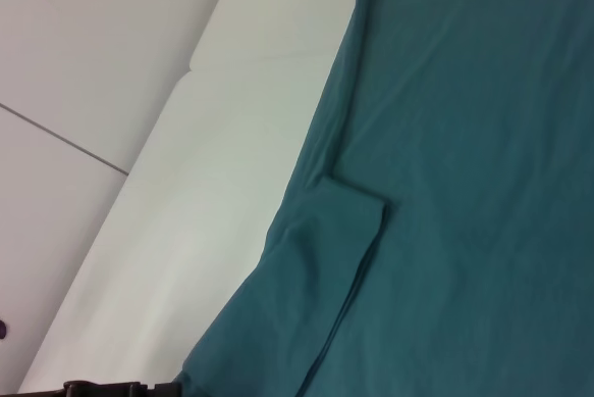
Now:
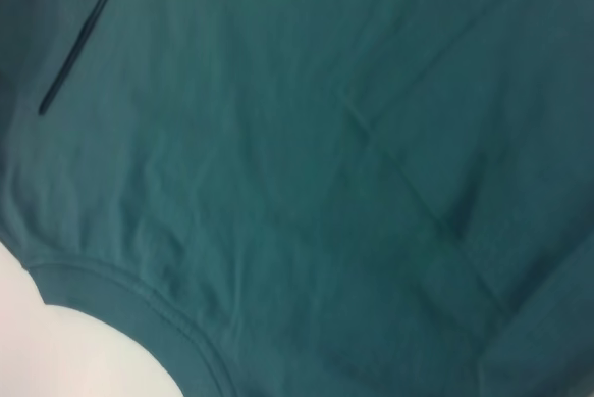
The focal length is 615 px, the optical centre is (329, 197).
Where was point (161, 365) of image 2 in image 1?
out of view
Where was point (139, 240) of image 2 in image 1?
out of view
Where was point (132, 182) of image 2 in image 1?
out of view
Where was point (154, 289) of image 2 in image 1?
out of view
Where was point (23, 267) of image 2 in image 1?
out of view
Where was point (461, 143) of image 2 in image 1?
out of view
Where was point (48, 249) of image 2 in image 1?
out of view
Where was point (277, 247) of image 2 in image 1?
out of view
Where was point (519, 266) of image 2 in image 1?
out of view
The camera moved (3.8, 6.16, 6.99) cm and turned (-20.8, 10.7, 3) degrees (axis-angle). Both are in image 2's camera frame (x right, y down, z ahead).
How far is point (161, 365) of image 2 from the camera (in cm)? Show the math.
Match in image 1: out of view, so can't triangulate
Depth by eye ≈ 29.4 cm
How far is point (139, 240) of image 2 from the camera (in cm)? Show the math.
Match in image 1: out of view, so can't triangulate
Depth by eye ≈ 31.4 cm
